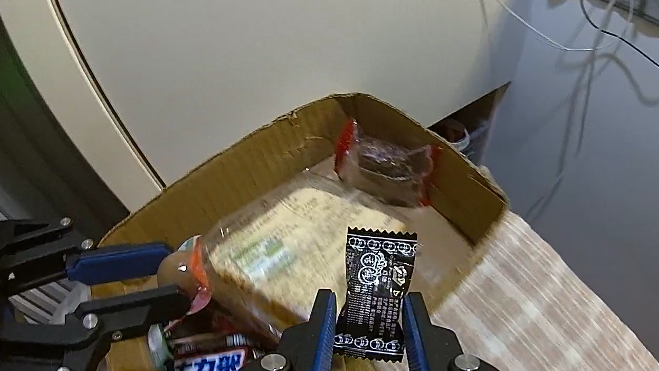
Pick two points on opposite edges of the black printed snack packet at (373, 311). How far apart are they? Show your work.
Real size ≈ 4.9 cm
Edge pixels: (368, 358), (383, 231)
Size in pixels = √((383 - 368)² + (358 - 231)²) = 128 px
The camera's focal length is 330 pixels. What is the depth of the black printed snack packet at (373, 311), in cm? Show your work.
Distance from the camera = focal length × real size / size in pixels = 330 × 4.9 / 128 = 12.6 cm
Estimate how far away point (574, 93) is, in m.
0.474
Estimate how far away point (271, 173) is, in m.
0.261
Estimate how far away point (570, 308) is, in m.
0.202
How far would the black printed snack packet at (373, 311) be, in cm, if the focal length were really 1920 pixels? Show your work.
Distance from the camera = focal length × real size / size in pixels = 1920 × 4.9 / 128 = 73.5 cm
